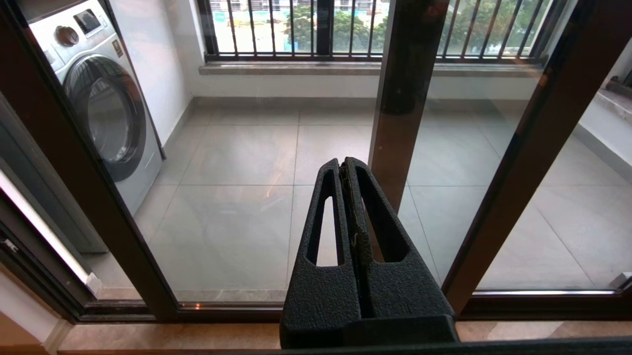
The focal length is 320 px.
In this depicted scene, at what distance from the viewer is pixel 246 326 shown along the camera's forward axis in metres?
1.148

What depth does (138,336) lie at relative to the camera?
1139 millimetres

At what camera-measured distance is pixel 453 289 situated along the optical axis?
0.907 meters

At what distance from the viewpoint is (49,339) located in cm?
107.8

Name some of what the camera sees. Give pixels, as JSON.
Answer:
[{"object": "door glass", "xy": [236, 197]}]

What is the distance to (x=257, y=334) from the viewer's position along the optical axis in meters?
1.119

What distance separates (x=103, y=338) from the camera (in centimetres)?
113.3

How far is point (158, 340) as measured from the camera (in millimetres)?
1128
